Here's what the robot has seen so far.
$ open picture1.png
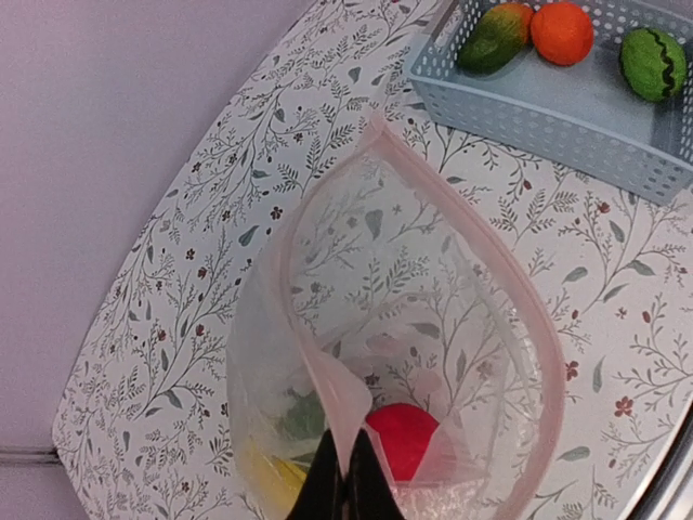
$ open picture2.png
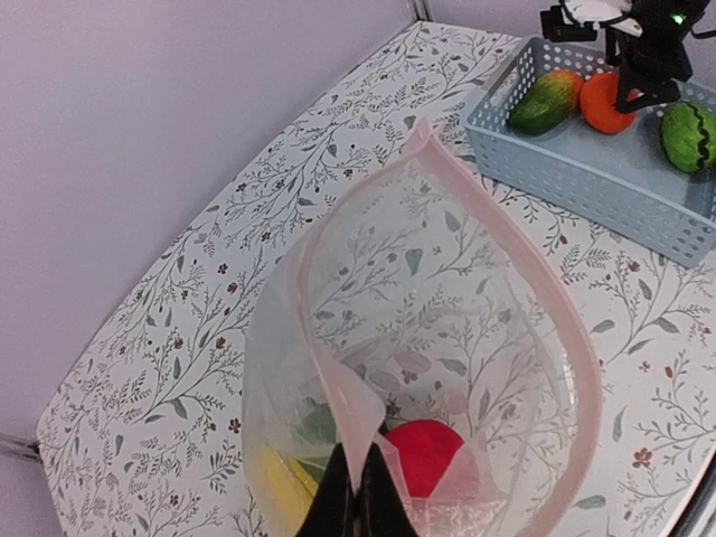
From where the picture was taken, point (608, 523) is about 0.21 m away.
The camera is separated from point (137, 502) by 0.36 m.
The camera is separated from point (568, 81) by 0.38 m.
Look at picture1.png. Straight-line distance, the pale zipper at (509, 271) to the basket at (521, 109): 0.14 m.
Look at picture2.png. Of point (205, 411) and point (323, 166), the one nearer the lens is point (205, 411).
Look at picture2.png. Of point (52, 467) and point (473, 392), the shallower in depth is point (473, 392).
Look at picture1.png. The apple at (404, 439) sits 0.27 m from the camera.
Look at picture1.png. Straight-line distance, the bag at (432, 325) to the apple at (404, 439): 0.11 m.
